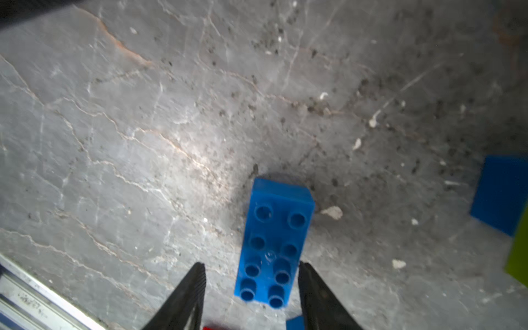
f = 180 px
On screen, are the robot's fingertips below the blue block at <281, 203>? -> yes
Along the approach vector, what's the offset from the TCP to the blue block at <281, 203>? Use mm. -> 9 millimeters
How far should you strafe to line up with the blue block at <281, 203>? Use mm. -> 12 millimeters to the right
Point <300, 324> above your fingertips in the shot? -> no
